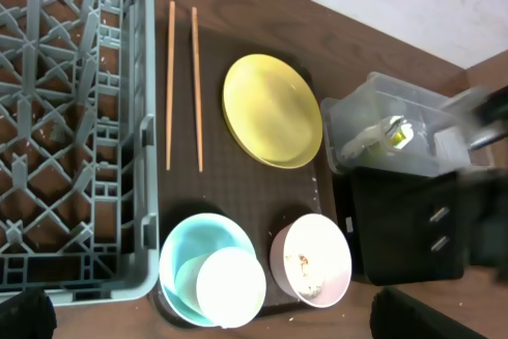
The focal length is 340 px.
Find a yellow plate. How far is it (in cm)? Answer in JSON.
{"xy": [271, 105], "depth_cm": 52.4}
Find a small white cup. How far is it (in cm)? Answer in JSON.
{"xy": [220, 278], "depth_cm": 32.2}
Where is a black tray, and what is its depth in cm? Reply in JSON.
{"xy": [263, 195], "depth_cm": 48.1}
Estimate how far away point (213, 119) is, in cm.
47.0
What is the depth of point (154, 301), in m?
0.376
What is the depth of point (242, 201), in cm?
46.1
